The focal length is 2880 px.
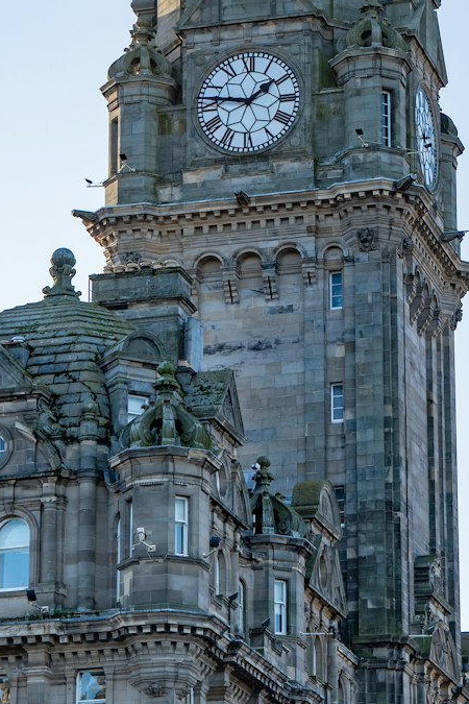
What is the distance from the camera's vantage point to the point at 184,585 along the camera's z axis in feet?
260

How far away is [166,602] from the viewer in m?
78.7

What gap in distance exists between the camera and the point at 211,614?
79458mm

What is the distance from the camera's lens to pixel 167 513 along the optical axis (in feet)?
261

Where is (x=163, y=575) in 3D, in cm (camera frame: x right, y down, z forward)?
(-196, 613, 7905)

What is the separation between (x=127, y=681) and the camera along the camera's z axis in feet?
260

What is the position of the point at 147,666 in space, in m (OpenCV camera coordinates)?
(-2.38, 8.59, 78.55)

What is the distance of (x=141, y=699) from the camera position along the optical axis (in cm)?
7867

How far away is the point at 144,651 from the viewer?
78.6 metres

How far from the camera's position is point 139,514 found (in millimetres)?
79785

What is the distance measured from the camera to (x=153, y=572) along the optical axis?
260 ft
